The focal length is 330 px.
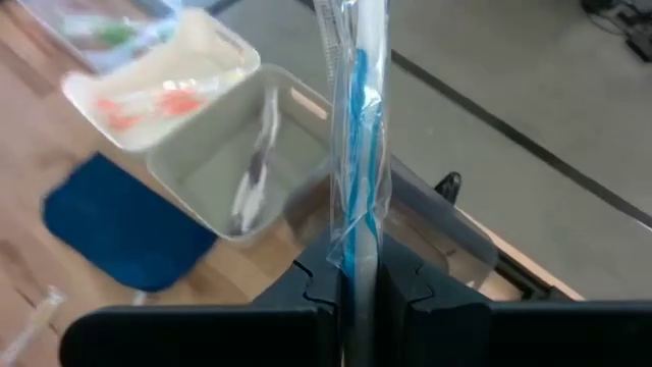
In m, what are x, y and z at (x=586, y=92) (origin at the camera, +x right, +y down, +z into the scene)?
(1.462, -0.491, 1.833)

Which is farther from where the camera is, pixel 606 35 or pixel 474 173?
pixel 606 35

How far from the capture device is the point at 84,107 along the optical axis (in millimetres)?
360

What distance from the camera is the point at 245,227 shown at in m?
0.384

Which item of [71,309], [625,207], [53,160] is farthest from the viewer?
[625,207]

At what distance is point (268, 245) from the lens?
0.394 meters

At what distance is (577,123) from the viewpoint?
67.95 inches

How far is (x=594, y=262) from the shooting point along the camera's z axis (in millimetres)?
1389

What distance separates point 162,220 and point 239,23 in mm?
1550

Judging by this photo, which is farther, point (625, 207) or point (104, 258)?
point (625, 207)

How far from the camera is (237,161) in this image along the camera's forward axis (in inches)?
16.98

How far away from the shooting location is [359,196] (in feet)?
0.238

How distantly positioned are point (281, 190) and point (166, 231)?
14.2 cm

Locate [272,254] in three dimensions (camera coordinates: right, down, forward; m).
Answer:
(-0.061, 0.087, 0.389)

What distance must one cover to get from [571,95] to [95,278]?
224.2 centimetres

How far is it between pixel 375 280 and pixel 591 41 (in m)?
2.681

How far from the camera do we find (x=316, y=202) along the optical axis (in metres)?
0.395

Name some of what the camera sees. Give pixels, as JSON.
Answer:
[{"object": "blue-accented toothbrush", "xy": [356, 174]}]
